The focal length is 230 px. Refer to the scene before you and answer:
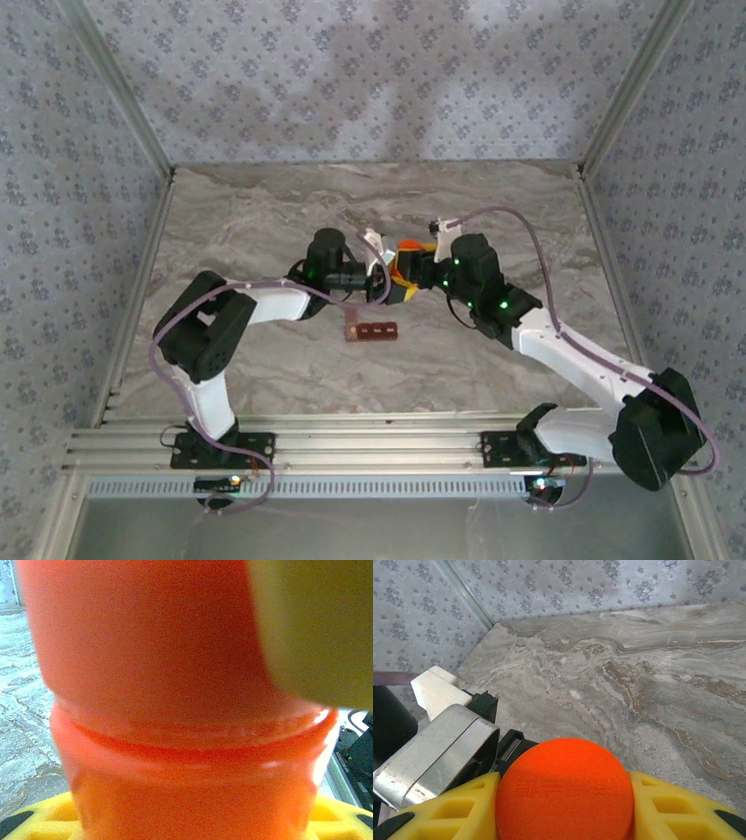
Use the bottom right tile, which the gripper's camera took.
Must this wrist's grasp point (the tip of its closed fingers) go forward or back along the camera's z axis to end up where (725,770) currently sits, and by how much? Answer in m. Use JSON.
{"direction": "forward", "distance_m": 0.169}

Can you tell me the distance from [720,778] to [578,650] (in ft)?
1.149

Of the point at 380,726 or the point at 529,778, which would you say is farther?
the point at 380,726

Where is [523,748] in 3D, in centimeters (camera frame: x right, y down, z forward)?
(-2.5, 3.3, 15.7)

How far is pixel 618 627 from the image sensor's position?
503 mm

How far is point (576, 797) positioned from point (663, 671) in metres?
0.359

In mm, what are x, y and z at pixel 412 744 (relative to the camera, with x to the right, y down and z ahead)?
(-53, 16, 80)

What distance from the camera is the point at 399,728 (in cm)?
15.0

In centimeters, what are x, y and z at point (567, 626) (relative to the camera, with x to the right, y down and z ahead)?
(2.0, -19.0, 58.7)

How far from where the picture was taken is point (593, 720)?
0.379 meters

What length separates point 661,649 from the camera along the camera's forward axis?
0.414 meters

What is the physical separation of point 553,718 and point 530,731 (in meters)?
0.051

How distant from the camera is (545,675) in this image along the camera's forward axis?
50.3 centimetres

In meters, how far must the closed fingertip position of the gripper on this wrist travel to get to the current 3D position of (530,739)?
0.322

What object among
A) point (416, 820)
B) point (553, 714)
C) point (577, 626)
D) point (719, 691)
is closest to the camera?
point (416, 820)

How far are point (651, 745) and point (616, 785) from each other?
26.2 centimetres

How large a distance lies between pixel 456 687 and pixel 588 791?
3.05 inches

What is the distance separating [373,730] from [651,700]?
0.339 m

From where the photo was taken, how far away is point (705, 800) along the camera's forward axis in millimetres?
71

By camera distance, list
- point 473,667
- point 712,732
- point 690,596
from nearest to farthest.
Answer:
point 712,732 < point 690,596 < point 473,667

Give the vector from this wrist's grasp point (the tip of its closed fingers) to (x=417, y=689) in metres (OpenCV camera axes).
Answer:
(-0.068, -0.041, 0.013)

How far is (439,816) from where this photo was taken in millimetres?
67

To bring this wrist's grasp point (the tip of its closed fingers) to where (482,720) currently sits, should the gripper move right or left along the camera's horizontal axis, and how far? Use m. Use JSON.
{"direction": "left", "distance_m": 0.032}

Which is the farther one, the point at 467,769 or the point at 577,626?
the point at 577,626

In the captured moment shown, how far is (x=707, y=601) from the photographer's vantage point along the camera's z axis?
44.7 cm

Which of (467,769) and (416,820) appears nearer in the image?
(416,820)

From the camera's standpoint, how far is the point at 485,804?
0.071m
